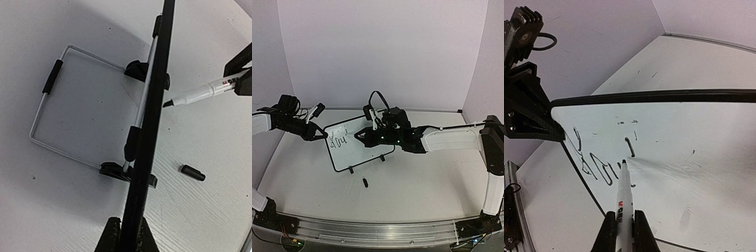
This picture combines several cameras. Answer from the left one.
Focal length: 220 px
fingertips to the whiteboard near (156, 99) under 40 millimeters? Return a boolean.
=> False
